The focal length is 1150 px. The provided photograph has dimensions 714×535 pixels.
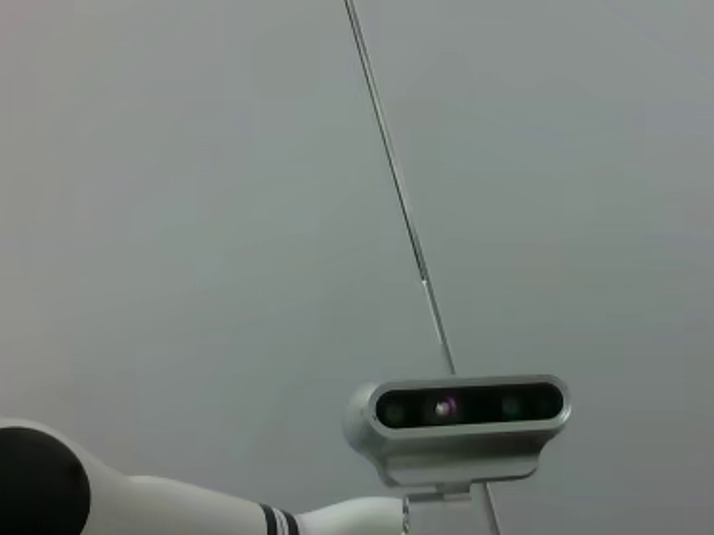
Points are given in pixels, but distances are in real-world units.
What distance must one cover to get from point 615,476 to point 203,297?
0.986 ft

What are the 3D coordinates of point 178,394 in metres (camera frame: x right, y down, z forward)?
(-0.115, 0.083, 0.761)

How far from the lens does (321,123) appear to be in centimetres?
79.3

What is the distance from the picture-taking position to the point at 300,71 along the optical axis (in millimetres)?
796

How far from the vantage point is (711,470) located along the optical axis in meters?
0.771

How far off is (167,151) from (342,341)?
170mm

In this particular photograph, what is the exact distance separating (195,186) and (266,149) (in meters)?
0.053

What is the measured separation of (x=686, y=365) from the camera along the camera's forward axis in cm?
78.4

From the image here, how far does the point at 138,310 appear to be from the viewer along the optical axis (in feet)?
2.518

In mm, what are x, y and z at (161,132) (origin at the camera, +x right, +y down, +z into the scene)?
(-128, -89, 785)

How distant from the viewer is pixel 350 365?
30.20 inches

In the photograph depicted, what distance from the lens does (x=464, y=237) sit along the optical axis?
0.788 meters

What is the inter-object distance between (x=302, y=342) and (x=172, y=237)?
0.109 m

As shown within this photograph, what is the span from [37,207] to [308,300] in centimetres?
18.3

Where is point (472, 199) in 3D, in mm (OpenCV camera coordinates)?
(79, -47, 792)

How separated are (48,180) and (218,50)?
0.460ft

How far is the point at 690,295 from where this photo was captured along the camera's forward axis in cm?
79.2

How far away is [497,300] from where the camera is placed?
2.567ft
